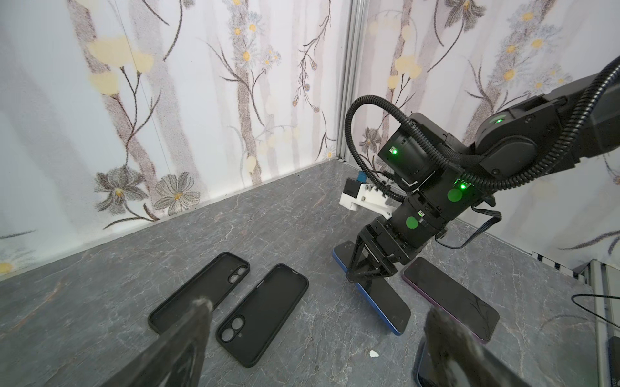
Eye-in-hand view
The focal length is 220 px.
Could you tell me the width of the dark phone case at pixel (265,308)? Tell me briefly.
About 77mm across.

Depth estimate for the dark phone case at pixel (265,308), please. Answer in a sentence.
The dark phone case at pixel (265,308) sits about 349mm away.

